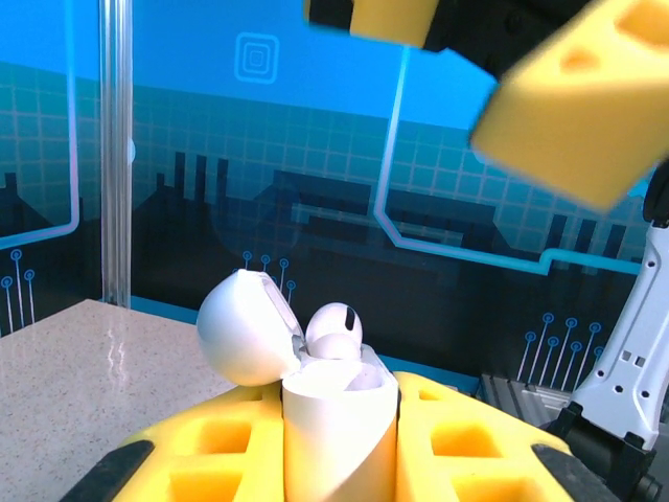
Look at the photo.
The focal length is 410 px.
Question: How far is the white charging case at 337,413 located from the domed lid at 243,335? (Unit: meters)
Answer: 0.020

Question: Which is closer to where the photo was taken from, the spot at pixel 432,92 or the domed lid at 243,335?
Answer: domed lid at 243,335

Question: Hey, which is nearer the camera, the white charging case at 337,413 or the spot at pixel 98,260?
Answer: white charging case at 337,413

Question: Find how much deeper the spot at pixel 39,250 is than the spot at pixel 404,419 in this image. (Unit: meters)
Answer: 0.588

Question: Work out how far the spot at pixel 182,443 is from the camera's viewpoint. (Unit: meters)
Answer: 0.064

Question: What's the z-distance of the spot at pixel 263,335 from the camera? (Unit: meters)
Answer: 0.066

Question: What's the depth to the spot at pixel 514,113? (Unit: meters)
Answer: 0.069

